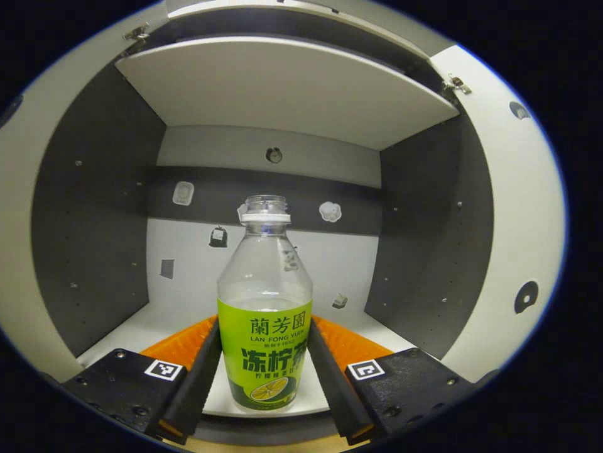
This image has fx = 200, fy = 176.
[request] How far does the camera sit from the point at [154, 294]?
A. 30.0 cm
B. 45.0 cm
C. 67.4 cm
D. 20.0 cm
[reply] A. 30.0 cm
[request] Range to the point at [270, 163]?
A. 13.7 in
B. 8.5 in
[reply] A. 13.7 in
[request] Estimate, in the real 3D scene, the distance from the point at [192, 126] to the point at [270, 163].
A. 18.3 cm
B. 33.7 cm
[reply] A. 18.3 cm
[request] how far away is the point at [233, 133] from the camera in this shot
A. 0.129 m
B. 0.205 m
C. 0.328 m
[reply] C. 0.328 m
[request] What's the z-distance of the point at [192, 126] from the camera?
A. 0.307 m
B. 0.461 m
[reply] A. 0.307 m
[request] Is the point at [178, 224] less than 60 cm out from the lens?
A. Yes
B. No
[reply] A. Yes
